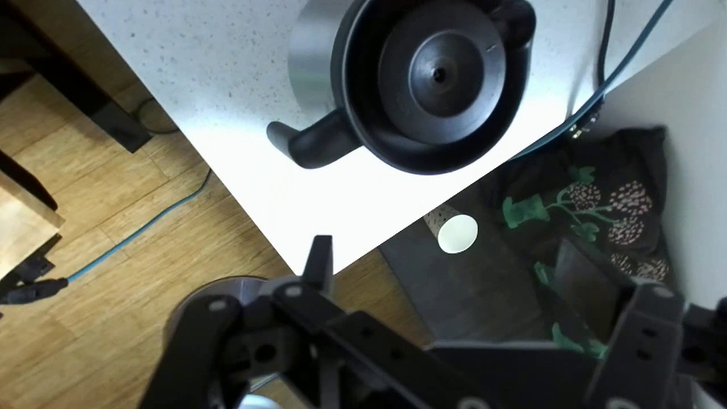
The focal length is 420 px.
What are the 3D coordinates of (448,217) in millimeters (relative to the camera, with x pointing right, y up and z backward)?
(166, -22, -846)

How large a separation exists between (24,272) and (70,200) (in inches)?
31.55

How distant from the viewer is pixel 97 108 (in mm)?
1079

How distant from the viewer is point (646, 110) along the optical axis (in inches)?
28.90

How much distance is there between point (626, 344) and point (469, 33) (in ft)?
0.695

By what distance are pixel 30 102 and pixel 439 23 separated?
1290 mm

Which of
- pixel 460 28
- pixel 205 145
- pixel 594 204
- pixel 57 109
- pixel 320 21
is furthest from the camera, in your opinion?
pixel 57 109

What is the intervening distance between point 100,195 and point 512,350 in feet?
4.648

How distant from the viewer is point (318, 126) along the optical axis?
267 mm

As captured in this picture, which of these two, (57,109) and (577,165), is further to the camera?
(57,109)

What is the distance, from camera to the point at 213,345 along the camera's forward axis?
0.093 meters

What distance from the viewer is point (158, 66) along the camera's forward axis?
36.7cm

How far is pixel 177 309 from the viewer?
1444mm

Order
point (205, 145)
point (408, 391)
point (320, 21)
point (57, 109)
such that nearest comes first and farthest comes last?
point (408, 391)
point (320, 21)
point (205, 145)
point (57, 109)

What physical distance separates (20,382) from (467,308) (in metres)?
1.481

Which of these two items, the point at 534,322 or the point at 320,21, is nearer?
the point at 320,21

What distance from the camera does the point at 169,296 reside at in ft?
4.657

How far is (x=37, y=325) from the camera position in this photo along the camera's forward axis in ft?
4.372

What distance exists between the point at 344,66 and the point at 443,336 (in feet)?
3.315

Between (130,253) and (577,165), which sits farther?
(130,253)

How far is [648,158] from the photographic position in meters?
0.749

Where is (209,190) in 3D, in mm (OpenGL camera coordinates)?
(-502, 50, -1328)

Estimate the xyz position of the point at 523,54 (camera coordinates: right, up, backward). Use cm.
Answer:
(10.3, 10.0, -27.5)
